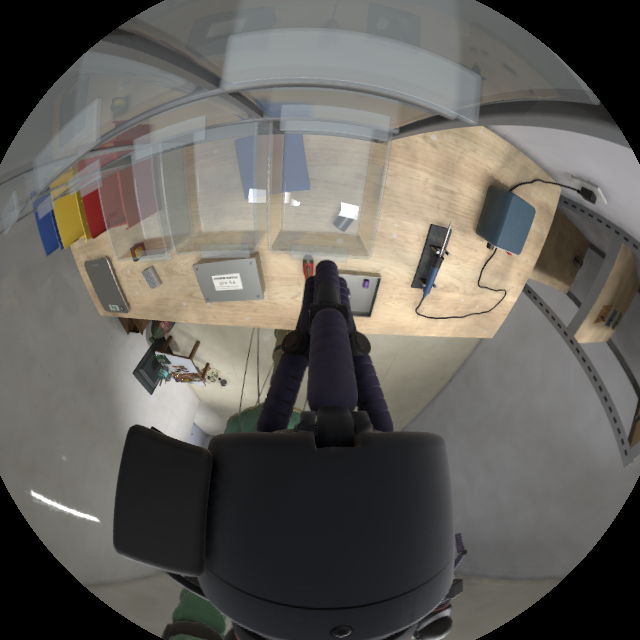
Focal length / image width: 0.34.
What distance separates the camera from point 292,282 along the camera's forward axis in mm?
503

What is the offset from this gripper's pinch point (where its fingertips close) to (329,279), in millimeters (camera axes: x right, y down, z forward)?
(1, -2, -19)

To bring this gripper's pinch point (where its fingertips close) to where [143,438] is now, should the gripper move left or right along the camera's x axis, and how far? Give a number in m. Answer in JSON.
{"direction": "left", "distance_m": 0.042}

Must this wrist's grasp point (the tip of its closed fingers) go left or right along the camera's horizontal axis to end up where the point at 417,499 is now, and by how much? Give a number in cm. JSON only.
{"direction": "right", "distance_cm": 1.6}

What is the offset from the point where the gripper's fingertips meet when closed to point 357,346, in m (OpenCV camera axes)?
(0.014, 0.032, -0.030)

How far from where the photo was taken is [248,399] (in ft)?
8.307

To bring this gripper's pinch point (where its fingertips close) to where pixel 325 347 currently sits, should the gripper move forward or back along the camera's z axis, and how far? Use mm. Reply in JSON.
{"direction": "back", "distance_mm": 66}

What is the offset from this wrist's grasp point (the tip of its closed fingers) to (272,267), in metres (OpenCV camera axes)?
(-0.113, -0.101, 0.346)

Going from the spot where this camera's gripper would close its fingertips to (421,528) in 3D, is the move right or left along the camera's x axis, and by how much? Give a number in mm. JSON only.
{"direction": "right", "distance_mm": 16}

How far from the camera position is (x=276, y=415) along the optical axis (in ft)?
0.275

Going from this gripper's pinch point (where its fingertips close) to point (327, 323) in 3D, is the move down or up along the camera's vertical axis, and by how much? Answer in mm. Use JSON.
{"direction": "down", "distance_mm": 21}

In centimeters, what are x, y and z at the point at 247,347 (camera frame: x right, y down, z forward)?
(-65.6, 24.9, 185.6)

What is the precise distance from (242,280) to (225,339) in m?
1.528

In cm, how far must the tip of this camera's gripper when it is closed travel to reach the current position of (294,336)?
4.1

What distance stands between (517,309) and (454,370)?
1109 millimetres

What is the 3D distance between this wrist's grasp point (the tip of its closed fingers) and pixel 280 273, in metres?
0.380

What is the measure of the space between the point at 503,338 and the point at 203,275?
227.3 centimetres

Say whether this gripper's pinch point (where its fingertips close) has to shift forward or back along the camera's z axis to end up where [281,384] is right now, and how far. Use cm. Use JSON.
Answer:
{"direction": "back", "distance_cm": 3.8}

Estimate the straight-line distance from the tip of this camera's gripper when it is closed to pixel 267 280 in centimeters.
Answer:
39.8

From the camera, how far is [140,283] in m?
0.482
